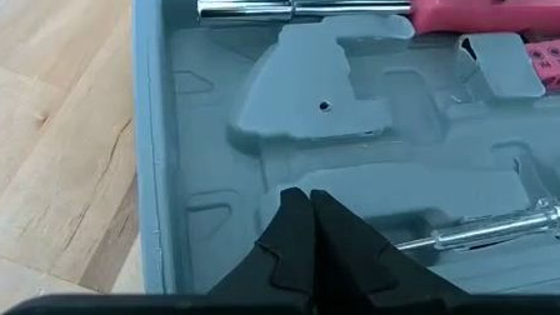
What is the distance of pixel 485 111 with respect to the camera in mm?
152

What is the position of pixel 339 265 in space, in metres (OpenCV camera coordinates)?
(0.011, 0.020, 0.076)

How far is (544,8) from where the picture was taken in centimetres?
16.4

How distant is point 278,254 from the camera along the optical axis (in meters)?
0.07

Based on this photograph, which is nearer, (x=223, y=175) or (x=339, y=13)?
(x=223, y=175)

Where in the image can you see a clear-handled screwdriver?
[548,215]

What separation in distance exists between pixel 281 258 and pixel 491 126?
11.6cm

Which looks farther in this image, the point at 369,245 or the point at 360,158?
the point at 360,158

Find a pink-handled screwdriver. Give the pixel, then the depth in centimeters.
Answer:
(510, 3), 16.1 centimeters

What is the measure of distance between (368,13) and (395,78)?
0.090 ft

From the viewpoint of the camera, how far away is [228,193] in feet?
0.43

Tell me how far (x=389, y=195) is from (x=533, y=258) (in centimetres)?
5.4

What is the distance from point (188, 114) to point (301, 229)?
0.239 ft

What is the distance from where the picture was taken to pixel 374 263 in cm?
6.8

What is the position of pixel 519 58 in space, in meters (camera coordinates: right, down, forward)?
(0.093, -0.039, 0.157)

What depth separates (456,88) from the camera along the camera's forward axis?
157 mm

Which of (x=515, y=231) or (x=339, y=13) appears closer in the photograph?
(x=515, y=231)

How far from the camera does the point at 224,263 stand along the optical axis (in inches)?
4.87

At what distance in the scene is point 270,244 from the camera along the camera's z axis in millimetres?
75
